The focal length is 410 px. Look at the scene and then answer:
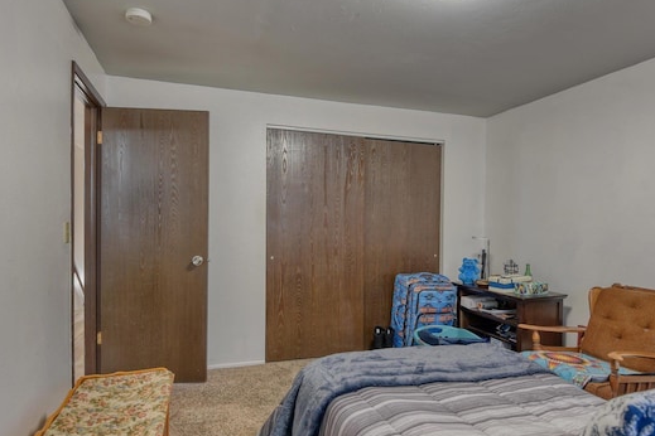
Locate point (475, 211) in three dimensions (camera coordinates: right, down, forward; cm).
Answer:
(158, -7, 437)

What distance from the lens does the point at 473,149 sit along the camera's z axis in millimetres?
4383

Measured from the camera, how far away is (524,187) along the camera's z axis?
383 cm

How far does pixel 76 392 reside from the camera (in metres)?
1.86

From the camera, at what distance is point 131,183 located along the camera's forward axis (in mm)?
3160

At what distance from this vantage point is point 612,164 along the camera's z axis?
9.84ft

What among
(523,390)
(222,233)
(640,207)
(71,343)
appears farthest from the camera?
(222,233)

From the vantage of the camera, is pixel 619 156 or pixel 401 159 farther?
pixel 401 159

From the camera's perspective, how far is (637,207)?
2818 mm

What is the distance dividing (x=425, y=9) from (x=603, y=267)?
7.60 feet

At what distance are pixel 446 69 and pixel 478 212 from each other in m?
1.84

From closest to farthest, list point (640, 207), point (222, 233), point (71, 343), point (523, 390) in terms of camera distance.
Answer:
point (523, 390)
point (71, 343)
point (640, 207)
point (222, 233)

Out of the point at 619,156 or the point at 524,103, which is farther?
the point at 524,103

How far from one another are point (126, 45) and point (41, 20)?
36.3 inches

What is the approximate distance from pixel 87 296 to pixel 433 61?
3005mm

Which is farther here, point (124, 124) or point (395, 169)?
point (395, 169)

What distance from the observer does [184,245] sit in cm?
322

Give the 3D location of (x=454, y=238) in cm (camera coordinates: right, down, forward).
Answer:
(134, 22, 429)

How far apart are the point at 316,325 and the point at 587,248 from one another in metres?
2.39

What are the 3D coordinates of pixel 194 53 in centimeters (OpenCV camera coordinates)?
(-89, -111, 286)

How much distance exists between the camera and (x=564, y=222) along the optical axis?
3382 millimetres

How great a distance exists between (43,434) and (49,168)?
3.72ft

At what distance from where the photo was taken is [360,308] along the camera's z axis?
4.01 m
